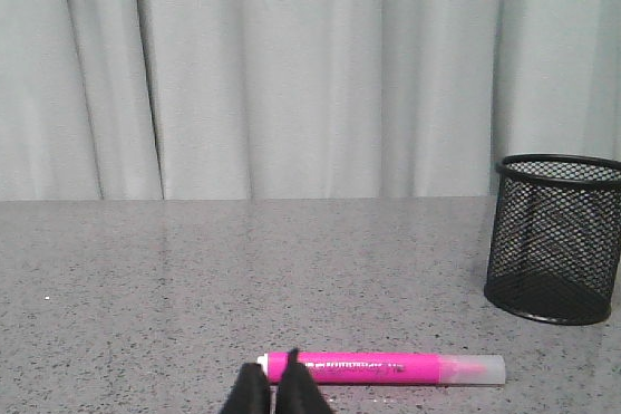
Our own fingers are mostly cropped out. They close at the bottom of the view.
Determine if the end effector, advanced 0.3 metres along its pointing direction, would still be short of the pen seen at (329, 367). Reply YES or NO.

NO

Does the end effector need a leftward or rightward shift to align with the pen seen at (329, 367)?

right

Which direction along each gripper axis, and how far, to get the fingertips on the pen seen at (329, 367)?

right 0.032 metres, down 0.093 metres, forward 0.156 metres

